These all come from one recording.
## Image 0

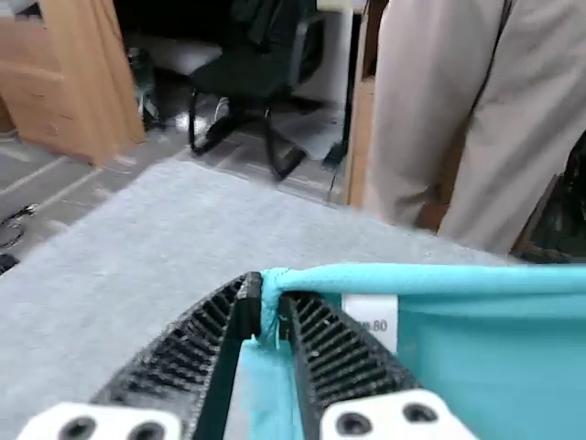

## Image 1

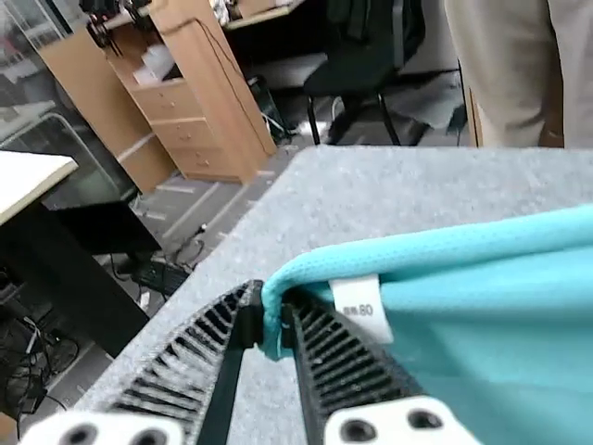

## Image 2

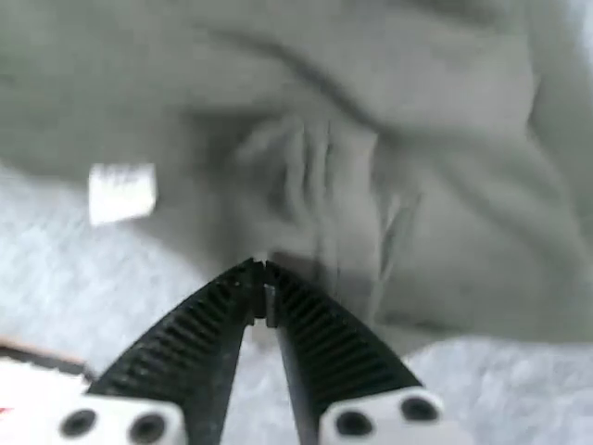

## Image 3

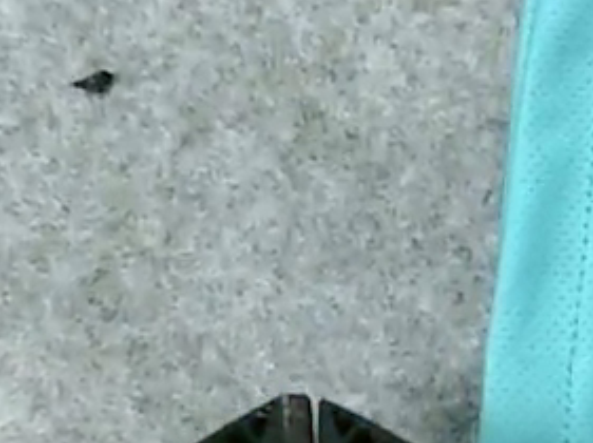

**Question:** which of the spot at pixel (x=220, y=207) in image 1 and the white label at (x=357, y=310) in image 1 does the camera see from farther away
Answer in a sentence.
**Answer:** Of the spot at pixel (x=220, y=207) in image 1 and the white label at (x=357, y=310) in image 1, the one with the larger depth is the spot at pixel (x=220, y=207) in image 1.

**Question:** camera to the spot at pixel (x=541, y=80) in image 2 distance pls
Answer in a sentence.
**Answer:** The estimated depth of the spot at pixel (x=541, y=80) in image 2 from the camera is 0.1 metres.

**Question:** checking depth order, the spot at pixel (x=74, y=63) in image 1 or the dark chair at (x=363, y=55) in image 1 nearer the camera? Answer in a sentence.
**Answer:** For the spot at pixel (x=74, y=63) in image 1 versus the dark chair at (x=363, y=55) in image 1, closer to the camera is the dark chair at (x=363, y=55) in image 1.

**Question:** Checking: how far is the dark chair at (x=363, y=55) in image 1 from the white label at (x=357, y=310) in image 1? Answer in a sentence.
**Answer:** The Euclidean distance from the dark chair at (x=363, y=55) in image 1 to the white label at (x=357, y=310) in image 1 measures 1.8 metres.

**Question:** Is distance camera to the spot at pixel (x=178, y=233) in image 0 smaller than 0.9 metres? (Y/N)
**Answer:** Y

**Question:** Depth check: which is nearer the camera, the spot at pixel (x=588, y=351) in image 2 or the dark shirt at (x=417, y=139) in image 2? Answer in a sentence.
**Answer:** Of the spot at pixel (x=588, y=351) in image 2 and the dark shirt at (x=417, y=139) in image 2, the one in front from the camera's view is the dark shirt at (x=417, y=139) in image 2.

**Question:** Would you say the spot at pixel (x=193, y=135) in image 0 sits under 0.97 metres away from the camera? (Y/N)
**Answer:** N

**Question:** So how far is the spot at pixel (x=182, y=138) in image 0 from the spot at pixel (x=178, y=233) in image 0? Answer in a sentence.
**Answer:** The Euclidean distance from the spot at pixel (x=182, y=138) in image 0 to the spot at pixel (x=178, y=233) in image 0 measures 1.7 metres.

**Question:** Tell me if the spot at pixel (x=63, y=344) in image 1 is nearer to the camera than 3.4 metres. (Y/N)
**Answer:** Y

